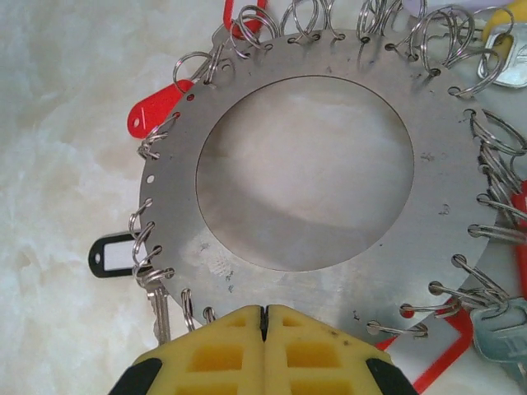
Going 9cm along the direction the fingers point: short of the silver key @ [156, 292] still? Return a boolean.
False
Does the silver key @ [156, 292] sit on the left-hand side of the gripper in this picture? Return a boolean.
True
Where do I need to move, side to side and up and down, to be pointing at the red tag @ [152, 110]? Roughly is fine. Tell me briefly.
Move 6cm left and 4cm up.
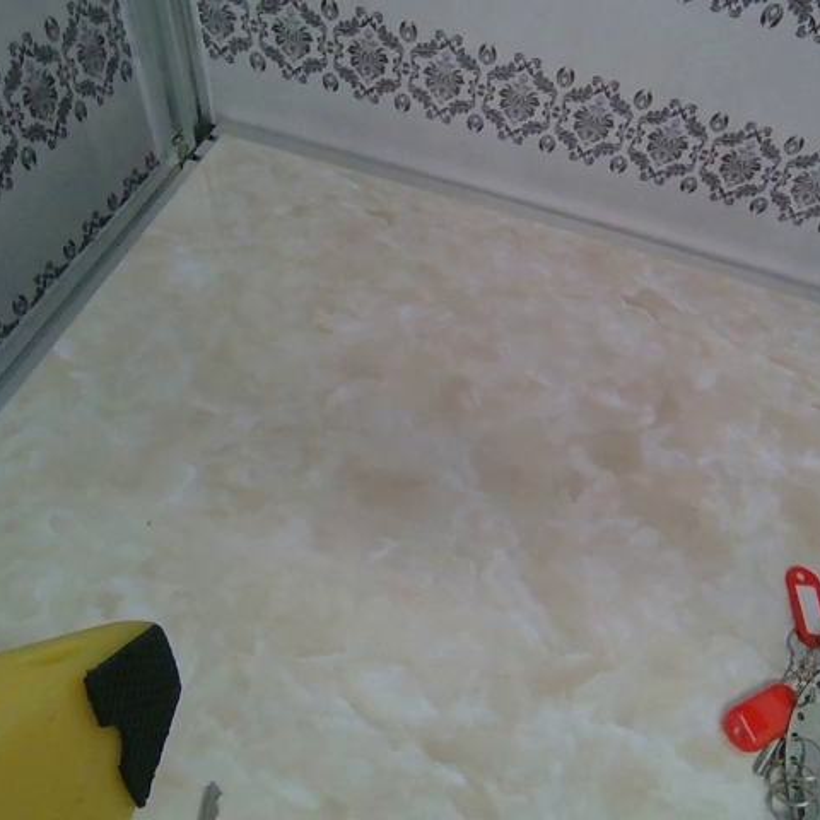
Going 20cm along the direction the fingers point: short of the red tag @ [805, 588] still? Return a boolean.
True
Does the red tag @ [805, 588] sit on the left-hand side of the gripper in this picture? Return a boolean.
False
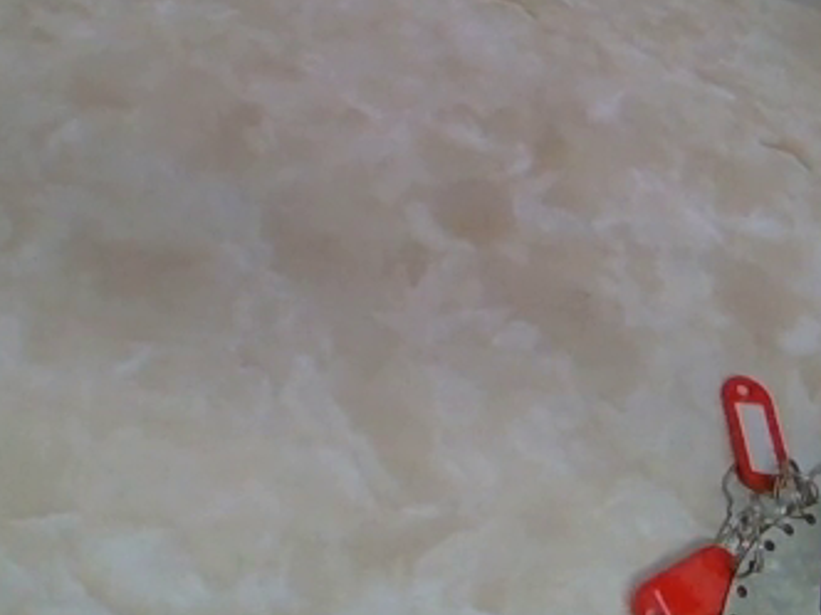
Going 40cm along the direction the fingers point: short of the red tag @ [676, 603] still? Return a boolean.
False
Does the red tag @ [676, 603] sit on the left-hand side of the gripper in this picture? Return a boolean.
False
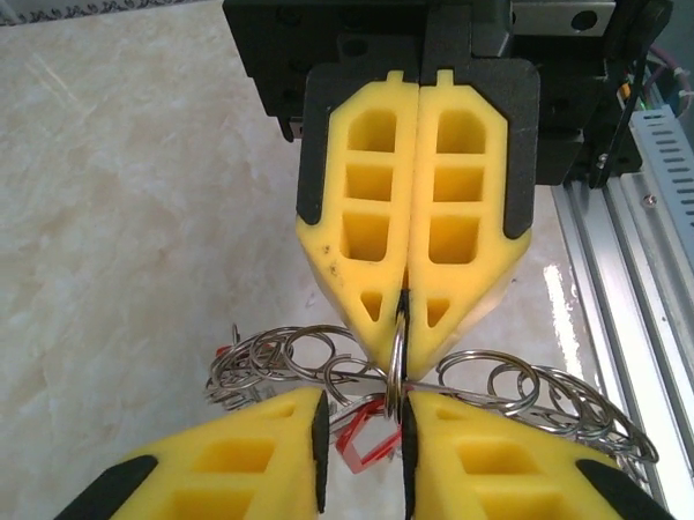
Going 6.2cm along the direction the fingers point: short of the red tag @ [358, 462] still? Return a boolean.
True
